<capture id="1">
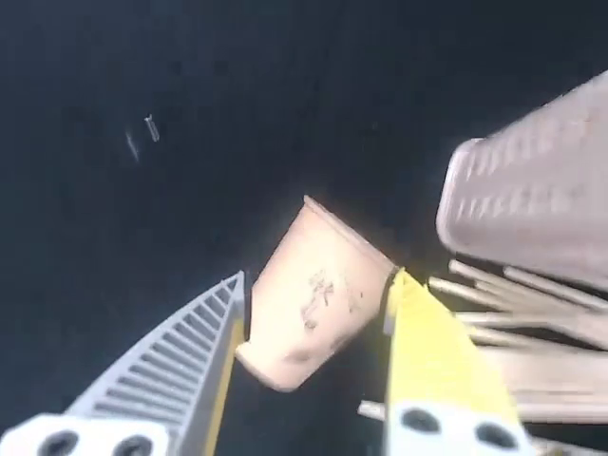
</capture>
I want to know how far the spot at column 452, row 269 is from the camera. ~27.5 cm
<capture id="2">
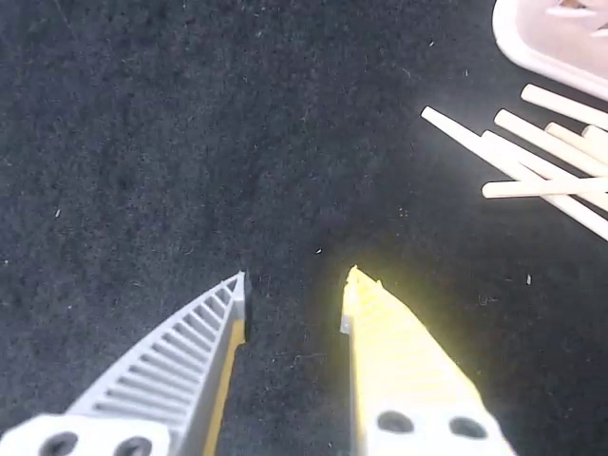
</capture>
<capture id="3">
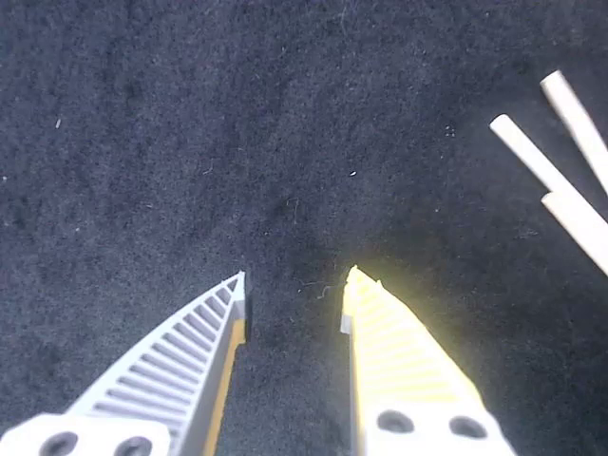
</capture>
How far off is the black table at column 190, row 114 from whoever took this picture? ~14.6 cm
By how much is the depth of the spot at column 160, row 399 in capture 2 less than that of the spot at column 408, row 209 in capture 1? 19.9 cm
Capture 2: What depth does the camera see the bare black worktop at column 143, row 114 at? ~16.8 cm
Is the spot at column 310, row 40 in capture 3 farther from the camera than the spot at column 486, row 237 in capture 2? no
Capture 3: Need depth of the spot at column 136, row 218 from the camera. ~14.9 cm
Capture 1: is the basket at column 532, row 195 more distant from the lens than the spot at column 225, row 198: no
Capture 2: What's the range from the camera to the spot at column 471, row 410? ~7.8 cm
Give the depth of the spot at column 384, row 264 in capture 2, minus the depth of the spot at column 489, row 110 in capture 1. -12.2 cm
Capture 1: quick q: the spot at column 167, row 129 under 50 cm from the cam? yes
